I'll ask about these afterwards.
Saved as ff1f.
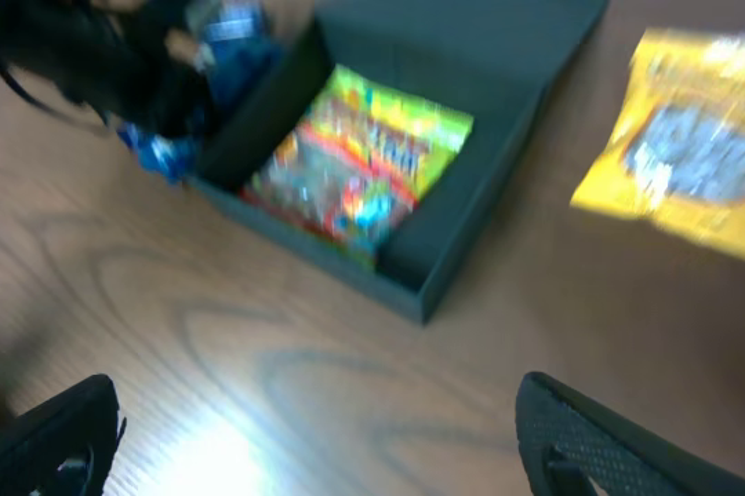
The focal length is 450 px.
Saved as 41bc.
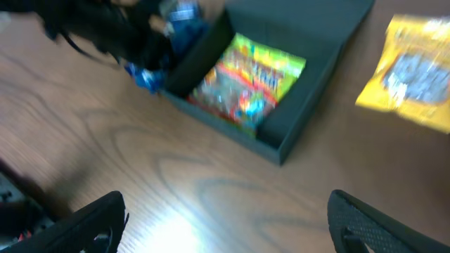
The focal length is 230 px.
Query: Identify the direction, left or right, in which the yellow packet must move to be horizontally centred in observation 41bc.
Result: Left.
